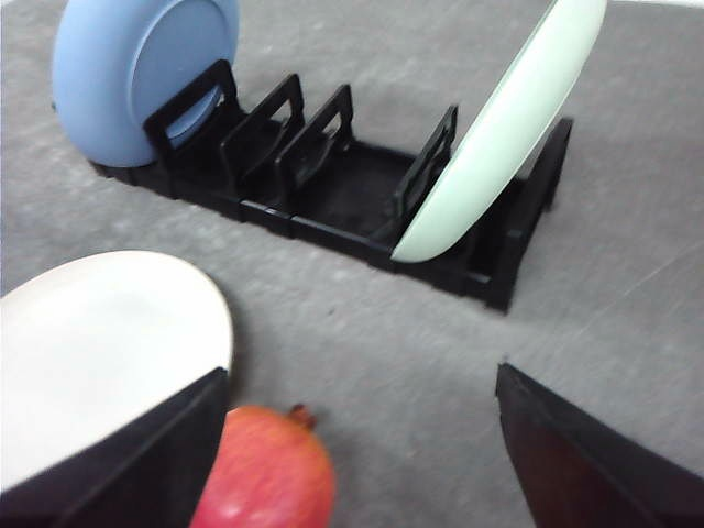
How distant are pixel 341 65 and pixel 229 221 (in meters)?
0.25

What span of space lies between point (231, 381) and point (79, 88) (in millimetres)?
220

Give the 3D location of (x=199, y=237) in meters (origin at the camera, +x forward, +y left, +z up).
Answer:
(0.409, 0.133, 0.021)

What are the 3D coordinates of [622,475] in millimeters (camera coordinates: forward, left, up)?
(77, -40, -33)

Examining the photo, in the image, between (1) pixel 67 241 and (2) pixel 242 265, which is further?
(1) pixel 67 241

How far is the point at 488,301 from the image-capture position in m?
0.33

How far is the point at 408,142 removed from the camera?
457 millimetres

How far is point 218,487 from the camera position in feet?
0.68

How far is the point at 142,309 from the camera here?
1.204ft

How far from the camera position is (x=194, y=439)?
10.3 centimetres

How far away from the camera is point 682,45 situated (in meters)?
0.51

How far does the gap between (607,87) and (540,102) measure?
317 mm

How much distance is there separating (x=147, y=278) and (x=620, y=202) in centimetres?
36.3

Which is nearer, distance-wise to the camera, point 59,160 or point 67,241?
point 67,241

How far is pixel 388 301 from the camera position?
1.144 feet

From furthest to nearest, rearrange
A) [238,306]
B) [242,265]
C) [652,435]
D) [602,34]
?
[602,34]
[242,265]
[238,306]
[652,435]

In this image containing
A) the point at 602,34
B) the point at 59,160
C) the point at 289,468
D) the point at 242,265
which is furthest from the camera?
the point at 602,34

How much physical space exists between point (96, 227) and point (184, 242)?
8.7 cm

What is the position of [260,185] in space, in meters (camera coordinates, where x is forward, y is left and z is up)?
(0.417, 0.085, 0.065)

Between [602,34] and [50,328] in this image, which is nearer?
[50,328]

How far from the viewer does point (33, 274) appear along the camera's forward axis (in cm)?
40.2

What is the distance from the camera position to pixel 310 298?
1.173 feet

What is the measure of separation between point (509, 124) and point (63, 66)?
11.25 inches
